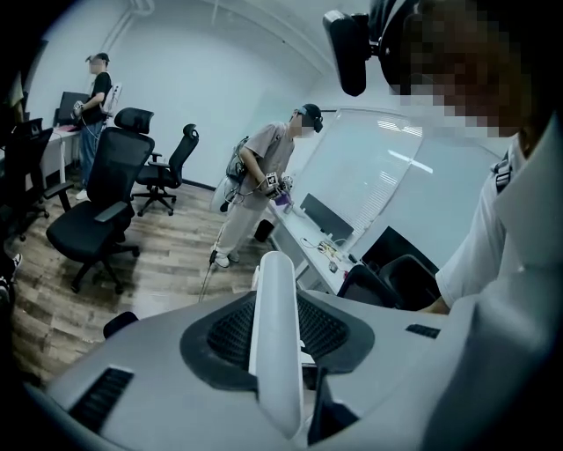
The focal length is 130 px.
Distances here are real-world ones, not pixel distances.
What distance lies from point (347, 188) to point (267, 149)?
99.0 cm

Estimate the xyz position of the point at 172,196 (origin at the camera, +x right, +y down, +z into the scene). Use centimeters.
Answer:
(-157.3, -42.9, 163.6)

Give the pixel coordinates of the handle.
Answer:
[277, 325]

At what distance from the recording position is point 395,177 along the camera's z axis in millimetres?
970

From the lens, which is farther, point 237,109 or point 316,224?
point 237,109

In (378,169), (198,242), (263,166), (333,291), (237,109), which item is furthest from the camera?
(237,109)

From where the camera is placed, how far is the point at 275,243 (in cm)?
217.2

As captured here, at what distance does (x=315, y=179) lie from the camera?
5.700 feet

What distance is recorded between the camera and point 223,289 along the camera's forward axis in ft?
3.668

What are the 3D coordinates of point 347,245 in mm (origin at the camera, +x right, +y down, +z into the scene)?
(689, 199, 1255)

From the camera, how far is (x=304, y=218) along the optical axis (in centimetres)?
155.8

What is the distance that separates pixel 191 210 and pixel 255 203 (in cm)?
136.6

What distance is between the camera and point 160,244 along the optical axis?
1074 millimetres

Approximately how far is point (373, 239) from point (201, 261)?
1.691 metres

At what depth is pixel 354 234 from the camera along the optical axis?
1219mm

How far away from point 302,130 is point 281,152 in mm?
214

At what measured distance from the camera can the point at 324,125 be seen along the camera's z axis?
1.787 metres

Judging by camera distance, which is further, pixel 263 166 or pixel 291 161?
pixel 291 161
